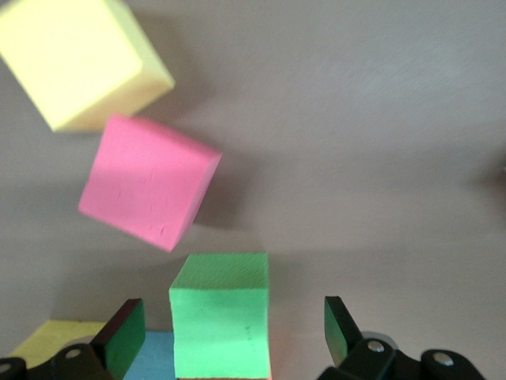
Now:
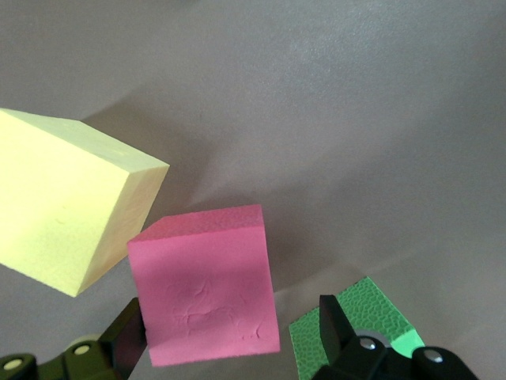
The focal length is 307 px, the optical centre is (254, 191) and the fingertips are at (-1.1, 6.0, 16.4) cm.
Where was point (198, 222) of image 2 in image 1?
[169, 134]
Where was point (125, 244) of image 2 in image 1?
[109, 116]
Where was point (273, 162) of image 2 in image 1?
[250, 132]
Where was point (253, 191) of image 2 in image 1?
[223, 142]
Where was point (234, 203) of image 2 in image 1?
[204, 140]
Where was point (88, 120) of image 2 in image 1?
[136, 13]
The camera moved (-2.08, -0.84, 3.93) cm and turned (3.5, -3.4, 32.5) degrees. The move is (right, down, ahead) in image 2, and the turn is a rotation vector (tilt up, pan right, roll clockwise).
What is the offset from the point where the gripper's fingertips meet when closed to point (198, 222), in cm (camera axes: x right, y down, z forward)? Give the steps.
In image 1: (169, 134)
Lens distortion: small
Corrected for the turn = (169, 134) rotated by (-3.5, 3.4, -32.5) degrees = (176, 201)
Shift in x = 176 - 198 = -22 px
Pixels from centre = 176 - 254 = -78 px
Depth = (focal length * move right - pixels from centre * move ahead) / shift = (307 * (-2.08) - (-78) * 3.93) / (-22) = (-638.56 - (-306.54)) / (-22) = -332.02 / (-22) = 15.1 cm
Right of the camera = (x - centre x) * depth / focal length = (198 - 254) * 15.1 / 307 = -2.8 cm
Down from the camera = (y - centre y) * depth / focal length = (222 - 191) * 15.1 / 307 = 1.5 cm
Offset = (right, down, depth) - fingertips = (-2.8, 1.5, 15.1) - (-1.1, 6.0, 16.4) = (-1.7, -4.5, -1.3) cm
Would closing now pinch that exact spot? no
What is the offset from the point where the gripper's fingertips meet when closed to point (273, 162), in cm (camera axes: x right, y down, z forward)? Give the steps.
In image 1: (250, 132)
Lens distortion: small
Corrected for the turn = (250, 132) rotated by (-3.5, 3.4, -32.5) degrees = (242, 157)
Shift in x = 242 - 273 = -31 px
Pixels from centre = 242 - 254 = -12 px
Depth = (focal length * move right - pixels from centre * move ahead) / shift = (307 * (-2.08) - (-12) * 3.93) / (-31) = (-638.56 - (-47.16)) / (-31) = -591.4 / (-31) = 19.1 cm
Right of the camera = (x - centre x) * depth / focal length = (273 - 254) * 19.1 / 307 = 1.2 cm
Down from the camera = (y - centre y) * depth / focal length = (162 - 191) * 19.1 / 307 = -1.8 cm
Offset = (right, down, depth) - fingertips = (1.2, -1.8, 19.1) - (-1.1, 6.0, 16.4) = (2.3, -7.8, 2.7) cm
Would closing now pinch that exact spot? no
